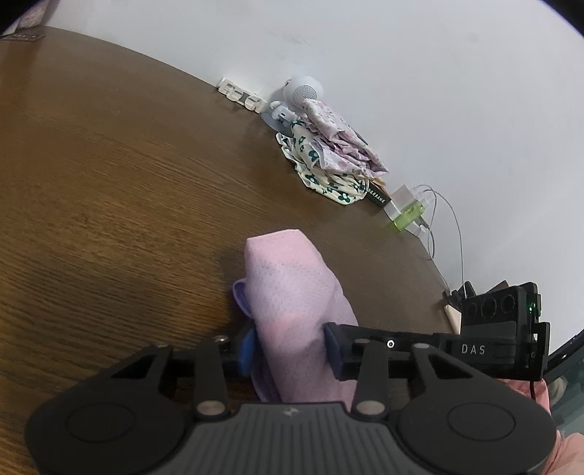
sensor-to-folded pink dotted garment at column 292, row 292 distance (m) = 0.150
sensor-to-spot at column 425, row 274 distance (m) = 0.574
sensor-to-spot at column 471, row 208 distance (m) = 0.823
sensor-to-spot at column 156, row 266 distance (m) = 0.155
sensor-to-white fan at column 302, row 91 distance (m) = 0.439
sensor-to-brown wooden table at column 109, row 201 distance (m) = 0.154
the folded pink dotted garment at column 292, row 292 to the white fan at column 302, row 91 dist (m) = 0.451
